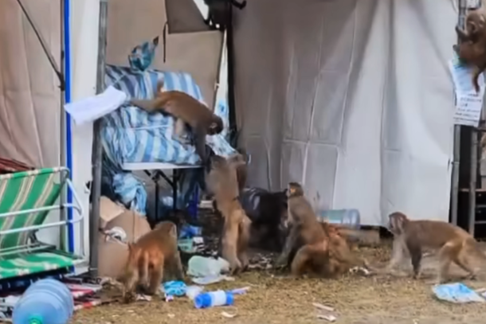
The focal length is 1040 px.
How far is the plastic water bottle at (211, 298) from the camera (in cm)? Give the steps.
Endpoints: (194, 301), (233, 296)
Physical span ≈ 25.4 cm
Span in the image = √((233 - 194)² + (301 - 296)²) = 39 px
Depth = focal length × physical span / span in the image = 1040 × 25.4 / 39 = 677.3 cm
